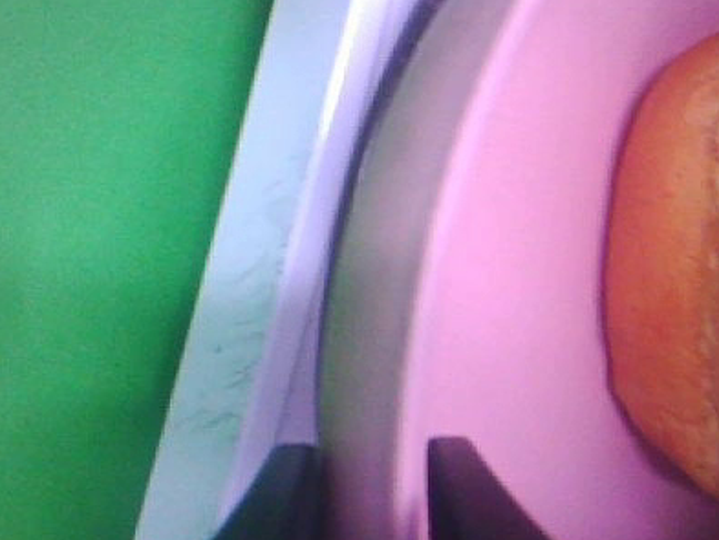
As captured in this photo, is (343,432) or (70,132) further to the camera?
(70,132)

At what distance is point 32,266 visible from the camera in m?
0.178

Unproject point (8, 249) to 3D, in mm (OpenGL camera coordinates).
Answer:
(-67, 4, -175)

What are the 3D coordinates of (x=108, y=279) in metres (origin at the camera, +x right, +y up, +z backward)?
(-0.051, -0.002, -0.189)

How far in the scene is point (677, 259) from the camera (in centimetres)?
18.1

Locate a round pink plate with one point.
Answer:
(509, 280)

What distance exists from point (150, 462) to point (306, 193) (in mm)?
81

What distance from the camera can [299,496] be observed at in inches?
3.93

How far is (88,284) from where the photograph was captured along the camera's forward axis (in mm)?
186

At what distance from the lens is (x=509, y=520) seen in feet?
0.309

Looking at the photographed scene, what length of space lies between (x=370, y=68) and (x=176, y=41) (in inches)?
1.95

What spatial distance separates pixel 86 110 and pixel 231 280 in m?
0.046

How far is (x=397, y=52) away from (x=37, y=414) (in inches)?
3.96

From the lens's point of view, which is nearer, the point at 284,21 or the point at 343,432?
the point at 343,432

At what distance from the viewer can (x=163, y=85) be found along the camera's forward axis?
18.8cm

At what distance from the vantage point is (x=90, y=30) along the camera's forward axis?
176mm

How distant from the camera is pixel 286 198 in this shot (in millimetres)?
160
